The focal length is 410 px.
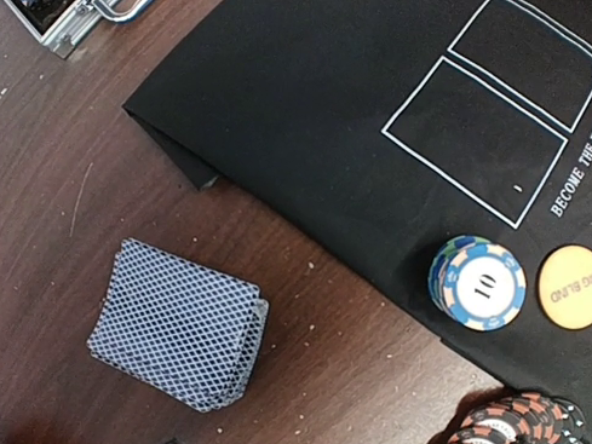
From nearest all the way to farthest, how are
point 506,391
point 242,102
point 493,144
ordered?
point 506,391 → point 493,144 → point 242,102

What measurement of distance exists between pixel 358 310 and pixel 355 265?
0.083 feet

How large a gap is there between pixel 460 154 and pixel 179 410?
230 mm

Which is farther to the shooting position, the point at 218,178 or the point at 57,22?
the point at 57,22

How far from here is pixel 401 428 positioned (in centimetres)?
20.1

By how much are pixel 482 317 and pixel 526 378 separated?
0.06 m

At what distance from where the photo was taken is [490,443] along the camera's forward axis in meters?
0.17

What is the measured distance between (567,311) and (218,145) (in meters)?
0.22

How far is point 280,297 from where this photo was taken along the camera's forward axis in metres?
0.23

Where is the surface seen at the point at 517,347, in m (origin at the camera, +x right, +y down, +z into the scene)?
(0.120, 0.068, 0.192)

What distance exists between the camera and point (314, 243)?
0.755 feet

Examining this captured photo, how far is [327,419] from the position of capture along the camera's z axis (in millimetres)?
210

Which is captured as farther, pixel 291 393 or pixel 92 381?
pixel 92 381

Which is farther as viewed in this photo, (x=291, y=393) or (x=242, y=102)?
(x=242, y=102)

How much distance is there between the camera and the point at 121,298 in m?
0.22

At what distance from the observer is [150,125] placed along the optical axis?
247 millimetres

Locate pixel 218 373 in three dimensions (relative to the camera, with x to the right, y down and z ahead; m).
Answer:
(-0.042, 0.078, 0.200)

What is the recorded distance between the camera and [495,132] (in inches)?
8.63

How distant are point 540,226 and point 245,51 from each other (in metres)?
0.21

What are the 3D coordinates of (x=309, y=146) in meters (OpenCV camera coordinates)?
(0.007, -0.043, 0.232)

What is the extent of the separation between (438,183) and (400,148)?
0.098 feet

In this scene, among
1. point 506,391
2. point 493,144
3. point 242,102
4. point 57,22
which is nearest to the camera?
point 506,391

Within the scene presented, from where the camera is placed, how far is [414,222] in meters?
0.22
